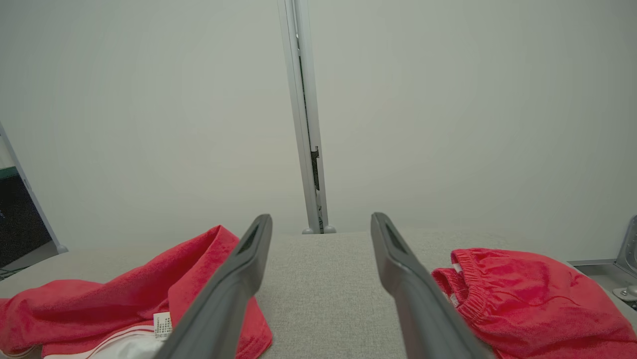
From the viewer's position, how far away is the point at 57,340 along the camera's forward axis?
25.1 centimetres

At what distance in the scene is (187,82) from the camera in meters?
0.683

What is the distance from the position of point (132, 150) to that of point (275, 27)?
0.568 meters

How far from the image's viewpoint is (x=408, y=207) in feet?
2.478

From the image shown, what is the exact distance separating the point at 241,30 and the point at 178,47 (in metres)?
0.182

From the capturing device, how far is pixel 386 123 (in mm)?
687

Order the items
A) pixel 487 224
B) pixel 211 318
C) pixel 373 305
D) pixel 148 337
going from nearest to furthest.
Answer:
pixel 211 318, pixel 148 337, pixel 373 305, pixel 487 224

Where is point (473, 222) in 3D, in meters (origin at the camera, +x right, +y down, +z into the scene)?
(0.474, 0.129, 0.747)

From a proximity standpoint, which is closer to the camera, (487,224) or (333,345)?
(333,345)

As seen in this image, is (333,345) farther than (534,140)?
No

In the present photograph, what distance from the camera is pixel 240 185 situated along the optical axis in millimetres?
766

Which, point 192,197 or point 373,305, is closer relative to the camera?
point 373,305

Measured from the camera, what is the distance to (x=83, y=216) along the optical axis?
32.75 inches

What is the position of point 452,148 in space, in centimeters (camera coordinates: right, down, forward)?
(37.7, -8.9, 68.9)

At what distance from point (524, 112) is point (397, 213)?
0.434 metres

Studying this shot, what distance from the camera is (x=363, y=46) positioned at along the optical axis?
63.4 centimetres

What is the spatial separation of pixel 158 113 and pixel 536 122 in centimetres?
106.0

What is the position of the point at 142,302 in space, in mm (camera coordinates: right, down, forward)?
(-191, 133, 263)

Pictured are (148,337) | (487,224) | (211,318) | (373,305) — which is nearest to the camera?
(211,318)

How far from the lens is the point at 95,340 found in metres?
0.261

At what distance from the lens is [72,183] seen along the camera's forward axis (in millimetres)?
793

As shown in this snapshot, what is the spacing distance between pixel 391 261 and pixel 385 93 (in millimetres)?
657

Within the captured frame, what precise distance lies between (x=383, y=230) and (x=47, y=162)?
1145mm
